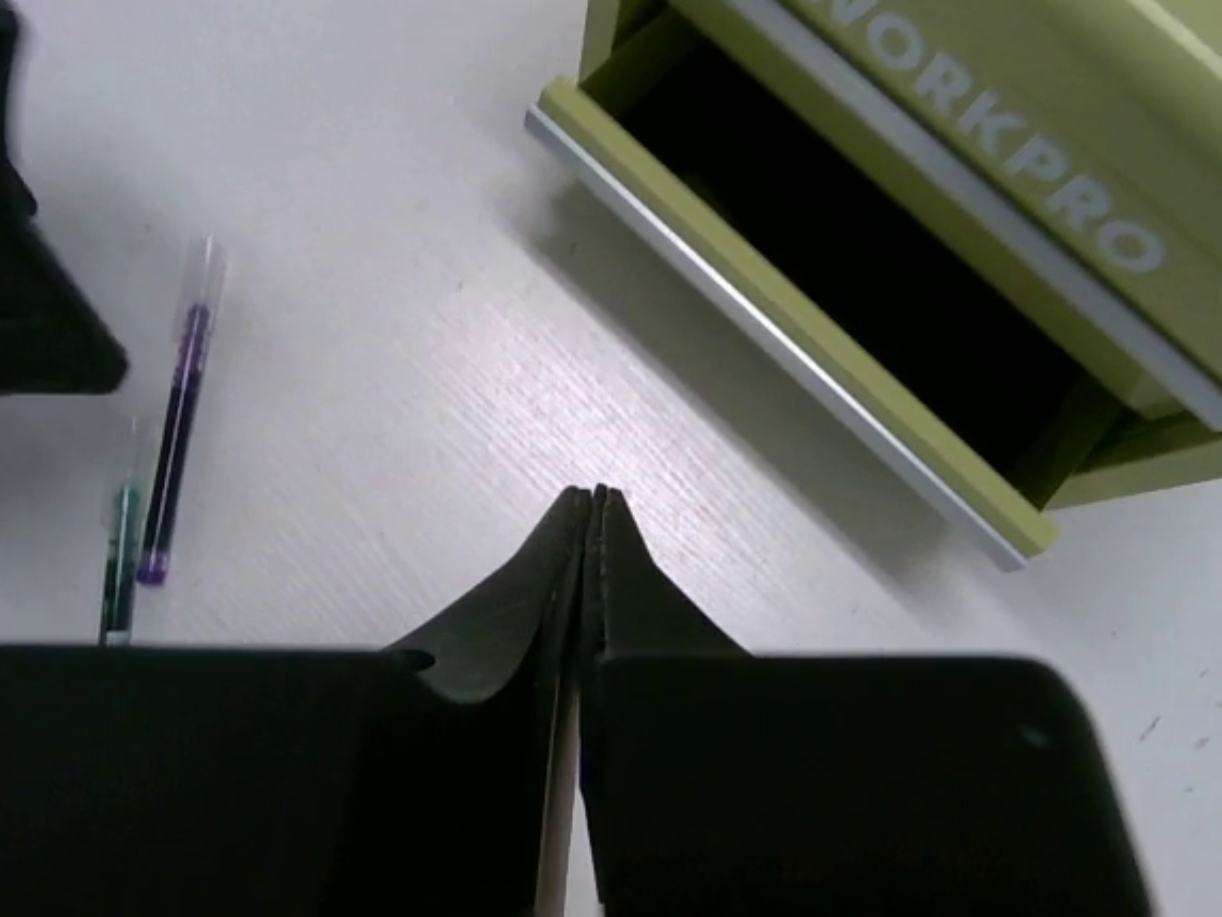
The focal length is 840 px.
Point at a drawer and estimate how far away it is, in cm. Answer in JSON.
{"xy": [868, 308], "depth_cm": 36.5}
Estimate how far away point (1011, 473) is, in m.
0.355
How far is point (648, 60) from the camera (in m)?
0.342
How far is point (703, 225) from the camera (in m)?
0.299
